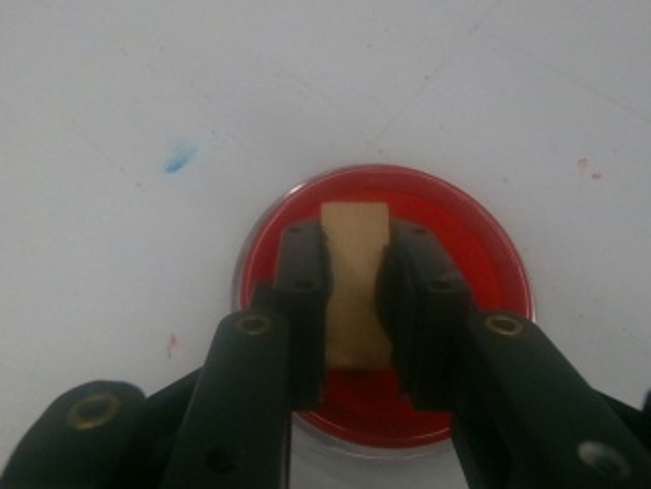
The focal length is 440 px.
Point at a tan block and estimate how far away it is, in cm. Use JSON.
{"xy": [354, 280], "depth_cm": 9.8}
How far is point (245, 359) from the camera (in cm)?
6.5
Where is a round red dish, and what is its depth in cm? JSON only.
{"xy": [485, 267], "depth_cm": 11.9}
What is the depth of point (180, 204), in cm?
14.1
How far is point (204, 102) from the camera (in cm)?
15.7
